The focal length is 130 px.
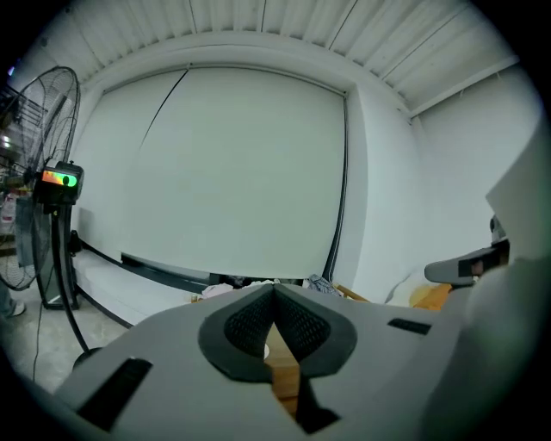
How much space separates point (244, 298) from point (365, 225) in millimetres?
897

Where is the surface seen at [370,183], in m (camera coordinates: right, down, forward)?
(0.668, -0.260, 0.738)

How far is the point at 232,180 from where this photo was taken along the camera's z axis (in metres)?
0.819

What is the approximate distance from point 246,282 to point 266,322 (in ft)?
3.680

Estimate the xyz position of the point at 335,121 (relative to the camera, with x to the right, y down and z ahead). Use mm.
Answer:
(589, -939, 961)

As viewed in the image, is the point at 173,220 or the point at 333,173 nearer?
the point at 173,220

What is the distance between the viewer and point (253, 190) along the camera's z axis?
0.849 meters

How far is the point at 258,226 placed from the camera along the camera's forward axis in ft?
2.840

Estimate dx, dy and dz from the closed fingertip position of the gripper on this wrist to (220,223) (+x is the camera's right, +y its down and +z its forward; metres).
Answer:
(-0.344, -0.044, 0.703)

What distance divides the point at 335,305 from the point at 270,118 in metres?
1.167

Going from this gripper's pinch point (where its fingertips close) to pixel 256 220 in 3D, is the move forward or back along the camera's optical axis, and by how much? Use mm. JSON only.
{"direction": "forward", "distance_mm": 750}

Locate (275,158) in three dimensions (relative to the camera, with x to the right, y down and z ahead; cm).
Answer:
(2.0, -45.3, 87.0)

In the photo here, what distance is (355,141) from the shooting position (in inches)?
34.00

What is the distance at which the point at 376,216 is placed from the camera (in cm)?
75.0

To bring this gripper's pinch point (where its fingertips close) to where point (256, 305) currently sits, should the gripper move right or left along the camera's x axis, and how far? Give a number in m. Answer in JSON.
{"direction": "left", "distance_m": 0.019}

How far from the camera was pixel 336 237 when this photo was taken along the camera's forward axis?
3.213 feet

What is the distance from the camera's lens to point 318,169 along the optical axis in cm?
93.8

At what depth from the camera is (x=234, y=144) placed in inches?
31.97

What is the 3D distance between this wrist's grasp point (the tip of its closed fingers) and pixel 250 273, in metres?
0.839

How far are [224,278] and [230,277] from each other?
0.440 ft

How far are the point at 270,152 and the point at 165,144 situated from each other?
797 mm

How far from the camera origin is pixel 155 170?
2.320 ft

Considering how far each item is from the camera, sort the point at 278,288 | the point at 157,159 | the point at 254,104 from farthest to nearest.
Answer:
the point at 254,104 → the point at 157,159 → the point at 278,288

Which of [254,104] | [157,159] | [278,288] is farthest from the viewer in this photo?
[254,104]

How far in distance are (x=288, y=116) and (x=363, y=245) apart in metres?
1.116

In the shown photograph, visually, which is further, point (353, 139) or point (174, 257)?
point (353, 139)
